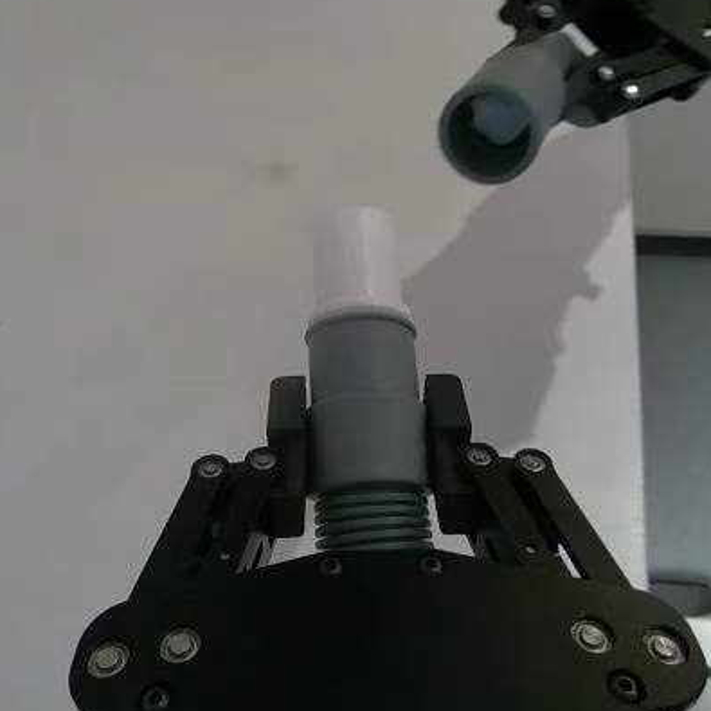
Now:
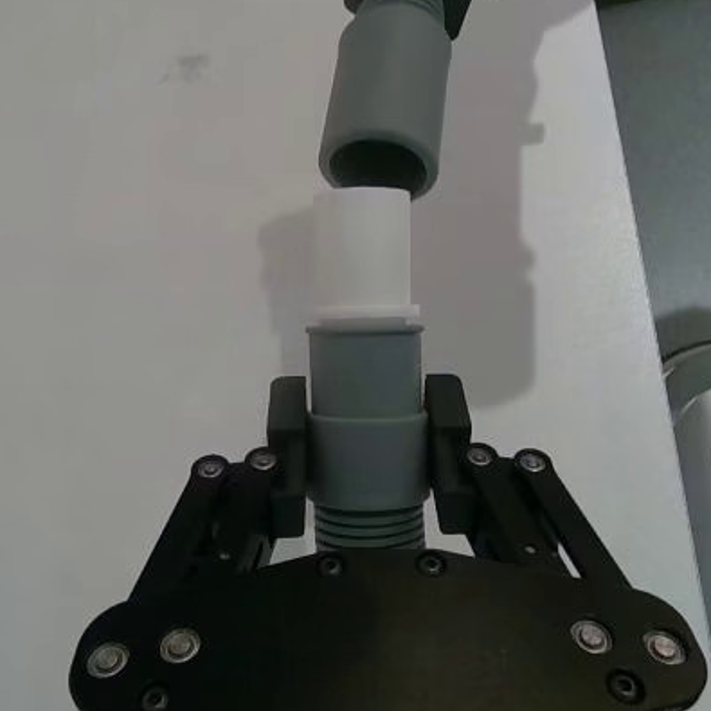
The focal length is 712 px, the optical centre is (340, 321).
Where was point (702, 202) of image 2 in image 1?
[679, 446]
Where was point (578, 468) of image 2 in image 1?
hidden
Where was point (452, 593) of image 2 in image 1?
on the gripper
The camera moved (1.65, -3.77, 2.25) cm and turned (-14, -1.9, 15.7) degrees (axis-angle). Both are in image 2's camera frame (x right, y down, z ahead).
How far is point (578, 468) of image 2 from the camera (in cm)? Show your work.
Same point in image 1: hidden, so can't triangulate
Depth by eye ≈ 26.6 cm
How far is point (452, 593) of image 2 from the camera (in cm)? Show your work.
Same point in image 1: it moves with the camera, so can't triangulate
Depth by eye ≈ 11.6 cm
